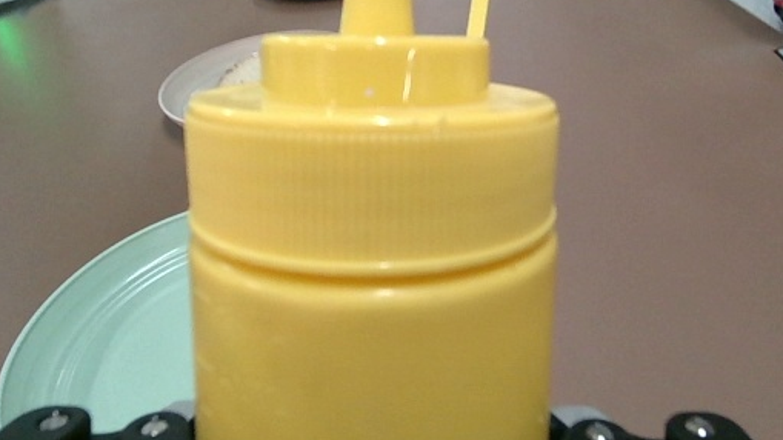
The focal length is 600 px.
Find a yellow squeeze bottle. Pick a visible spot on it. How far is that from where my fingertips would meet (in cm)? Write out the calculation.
Where the fingertips would meet: pixel (393, 368), depth ≈ 16.4 cm
Yellow squeeze bottle: pixel (374, 240), depth ≈ 7.6 cm
Ahead = object depth - fingertip depth = 7.6 - 16.4 = -8.8 cm
Right of the fingertips ≈ 0.3 cm
Down from the fingertips ≈ -4.8 cm
Straight-line distance = √(ahead² + right² + down²) = √((-8.8)² + 0.3² + (-4.8)²) = 10.0 cm
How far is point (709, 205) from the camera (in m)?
0.388
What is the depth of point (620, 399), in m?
0.279
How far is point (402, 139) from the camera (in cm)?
7.5
